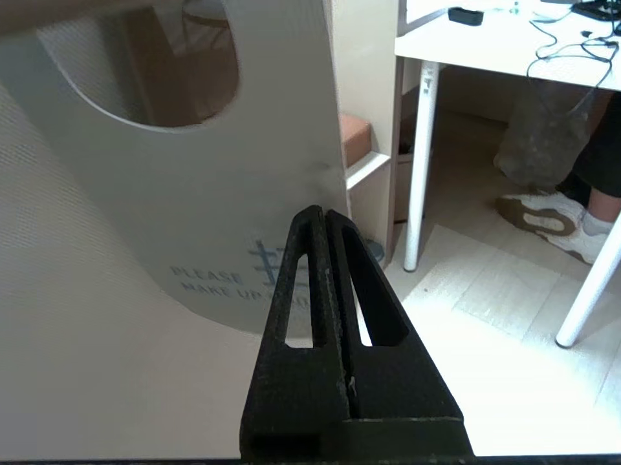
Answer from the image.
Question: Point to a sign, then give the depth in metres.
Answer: (207,193), 0.16m

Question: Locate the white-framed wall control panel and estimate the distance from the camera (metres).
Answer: I don't see any white-framed wall control panel in this image.

